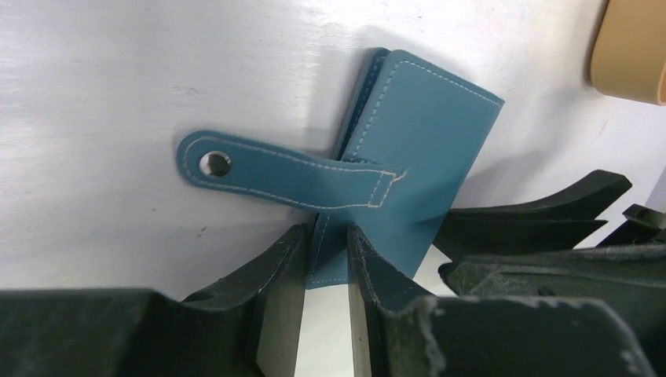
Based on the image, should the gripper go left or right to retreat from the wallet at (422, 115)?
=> left
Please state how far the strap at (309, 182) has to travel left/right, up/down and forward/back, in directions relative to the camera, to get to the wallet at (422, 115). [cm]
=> right by 4.3, up by 2.6 and forward by 0.9
